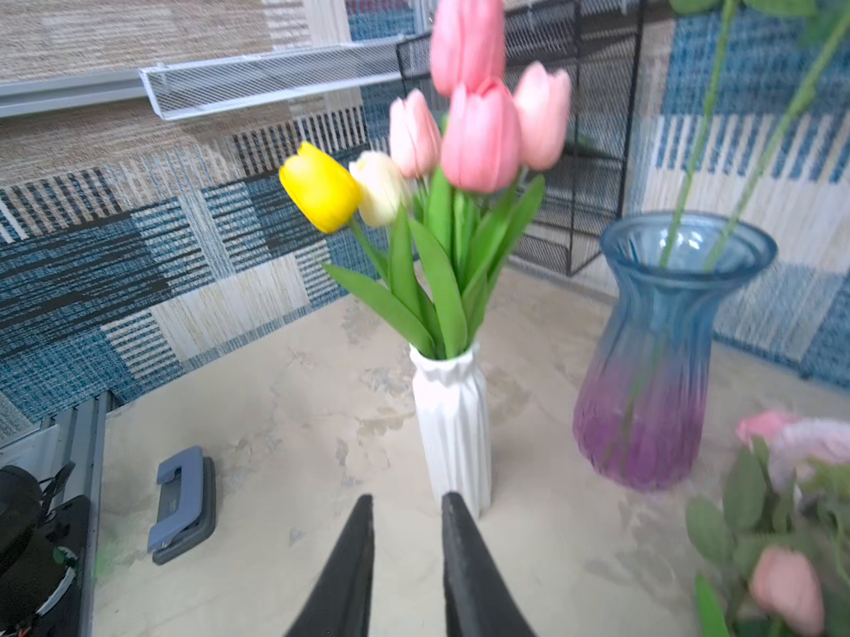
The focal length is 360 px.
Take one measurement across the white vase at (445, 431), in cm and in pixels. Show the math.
Real span ≈ 5.4 cm
Opposite edges: (421, 434), (488, 428)
Apparent span = √((488 - 421)² + (434 - 428)²) = 67 px
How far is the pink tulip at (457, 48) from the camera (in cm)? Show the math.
Real span ≈ 3.6 cm
Opposite edges: (431, 48), (504, 48)
Apparent span = 504 - 431 = 73 px
Distance from the camera = focal length × real span / apparent span = 360 × 3.6 / 73 = 17.8 cm
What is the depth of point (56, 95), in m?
0.440
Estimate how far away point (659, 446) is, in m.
0.325
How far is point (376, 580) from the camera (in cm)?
31.6
